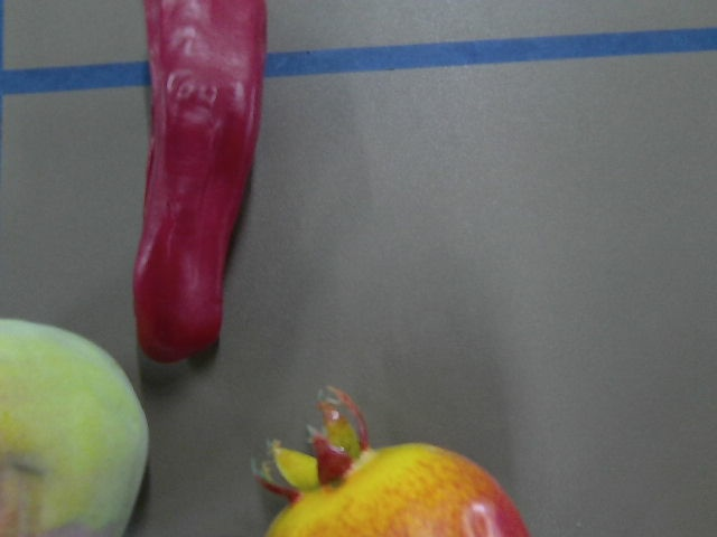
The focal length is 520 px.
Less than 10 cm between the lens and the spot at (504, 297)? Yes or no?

No

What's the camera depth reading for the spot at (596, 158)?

20 cm

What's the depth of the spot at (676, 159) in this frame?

20 cm

